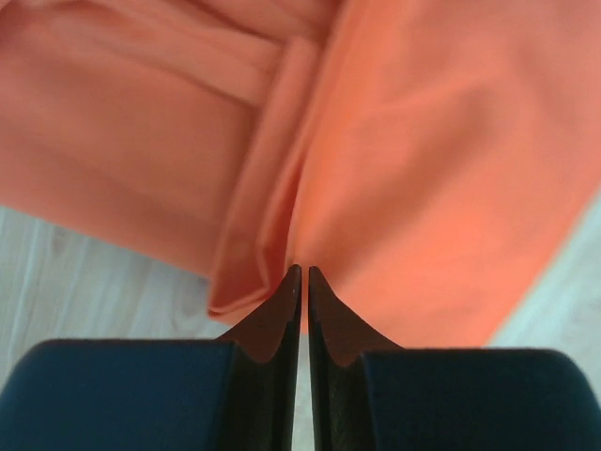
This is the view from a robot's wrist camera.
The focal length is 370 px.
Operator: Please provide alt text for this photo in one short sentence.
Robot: A dark two-fingered gripper is positioned over folded orange fabric on a pale surface.
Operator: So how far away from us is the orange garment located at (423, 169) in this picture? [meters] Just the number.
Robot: 0.157
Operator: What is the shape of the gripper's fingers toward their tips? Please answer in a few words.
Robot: Tapered to narrow points
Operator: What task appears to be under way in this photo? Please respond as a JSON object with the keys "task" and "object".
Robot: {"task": "handling or folding cloth", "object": "orange fabric"}
